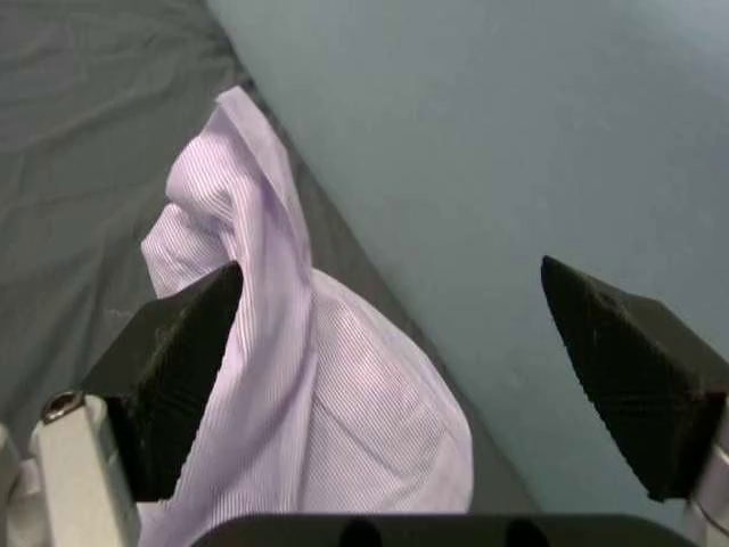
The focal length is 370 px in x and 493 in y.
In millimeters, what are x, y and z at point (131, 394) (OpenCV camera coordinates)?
(-44, 17, 71)

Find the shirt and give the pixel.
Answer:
[296, 388]

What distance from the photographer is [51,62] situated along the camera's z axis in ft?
1.583

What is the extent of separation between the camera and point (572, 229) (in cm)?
35.4

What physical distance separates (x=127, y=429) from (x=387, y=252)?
1.577 feet

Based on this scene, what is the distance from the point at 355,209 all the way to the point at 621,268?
1.143 feet

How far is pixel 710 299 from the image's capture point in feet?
0.960

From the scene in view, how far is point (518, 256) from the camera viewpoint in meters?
0.399

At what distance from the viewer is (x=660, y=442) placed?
0.254 ft

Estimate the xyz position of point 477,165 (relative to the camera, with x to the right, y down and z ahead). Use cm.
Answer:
(12.9, -9.1, 40.7)

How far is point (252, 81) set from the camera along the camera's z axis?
681 mm

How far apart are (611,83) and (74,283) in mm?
513

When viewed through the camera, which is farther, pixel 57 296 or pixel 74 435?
pixel 57 296

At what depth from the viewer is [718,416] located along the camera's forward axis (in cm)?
6.9

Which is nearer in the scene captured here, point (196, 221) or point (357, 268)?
point (196, 221)

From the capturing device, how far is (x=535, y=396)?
1.396ft

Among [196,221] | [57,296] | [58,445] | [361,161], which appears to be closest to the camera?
[58,445]

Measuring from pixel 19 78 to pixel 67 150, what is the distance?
10.5 cm
